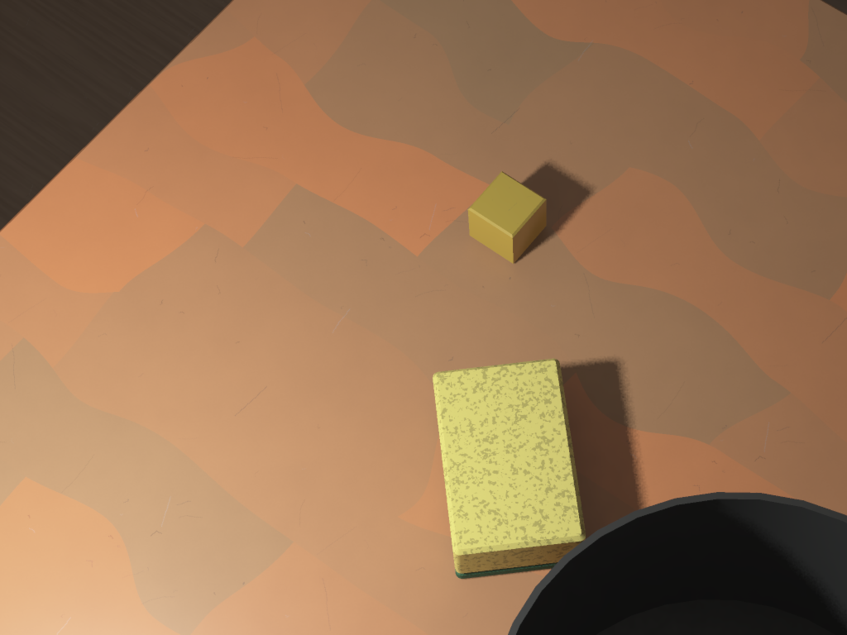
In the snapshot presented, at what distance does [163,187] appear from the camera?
1026mm

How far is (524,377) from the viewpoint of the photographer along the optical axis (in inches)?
36.49

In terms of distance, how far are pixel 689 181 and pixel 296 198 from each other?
20.1 centimetres

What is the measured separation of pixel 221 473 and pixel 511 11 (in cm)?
30.3

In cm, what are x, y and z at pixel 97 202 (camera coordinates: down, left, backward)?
(-6.0, 16.8, -102.4)

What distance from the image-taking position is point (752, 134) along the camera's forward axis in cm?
102.2

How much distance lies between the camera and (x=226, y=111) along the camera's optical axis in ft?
3.433

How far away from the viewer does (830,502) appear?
92.5cm

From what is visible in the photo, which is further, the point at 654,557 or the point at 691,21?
the point at 691,21

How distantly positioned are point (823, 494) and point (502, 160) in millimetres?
239

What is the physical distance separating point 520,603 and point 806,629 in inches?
5.08

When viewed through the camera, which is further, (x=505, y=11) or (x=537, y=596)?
(x=505, y=11)

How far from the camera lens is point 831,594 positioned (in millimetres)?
859

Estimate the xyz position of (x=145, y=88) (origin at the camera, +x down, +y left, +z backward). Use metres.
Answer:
(-0.122, 0.148, -1.056)

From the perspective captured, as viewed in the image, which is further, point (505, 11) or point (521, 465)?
point (505, 11)

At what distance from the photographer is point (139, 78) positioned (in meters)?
2.105

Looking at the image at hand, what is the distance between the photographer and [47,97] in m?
2.100

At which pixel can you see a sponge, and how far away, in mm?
(508, 467), 906 mm
